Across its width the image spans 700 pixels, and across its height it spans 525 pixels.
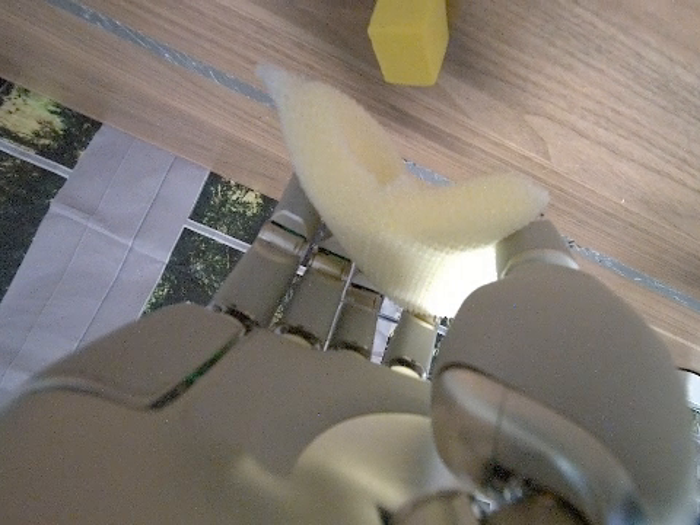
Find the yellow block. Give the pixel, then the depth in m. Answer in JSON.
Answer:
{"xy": [409, 41], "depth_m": 0.128}

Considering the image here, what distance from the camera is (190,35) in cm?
23.4

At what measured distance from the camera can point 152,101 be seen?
0.364 meters

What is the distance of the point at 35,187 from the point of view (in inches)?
19.30

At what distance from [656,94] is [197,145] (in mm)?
442

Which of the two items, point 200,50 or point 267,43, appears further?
point 200,50

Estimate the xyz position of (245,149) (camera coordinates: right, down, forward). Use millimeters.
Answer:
(-109, -113, 378)

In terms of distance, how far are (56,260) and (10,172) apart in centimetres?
11.7

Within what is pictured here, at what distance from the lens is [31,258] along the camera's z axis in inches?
18.91

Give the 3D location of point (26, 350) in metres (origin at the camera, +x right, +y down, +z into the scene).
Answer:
(-0.394, 0.103, 0.463)

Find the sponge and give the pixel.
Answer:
(398,204)

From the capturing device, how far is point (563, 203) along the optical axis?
0.702 ft

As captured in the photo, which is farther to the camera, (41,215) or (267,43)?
(41,215)

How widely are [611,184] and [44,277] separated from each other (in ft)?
2.054

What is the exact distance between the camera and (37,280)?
47.8 cm

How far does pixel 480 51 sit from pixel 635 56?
0.061 meters

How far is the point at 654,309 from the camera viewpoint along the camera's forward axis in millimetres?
310

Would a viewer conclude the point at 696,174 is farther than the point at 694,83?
Yes

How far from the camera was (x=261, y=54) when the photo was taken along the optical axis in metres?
0.217
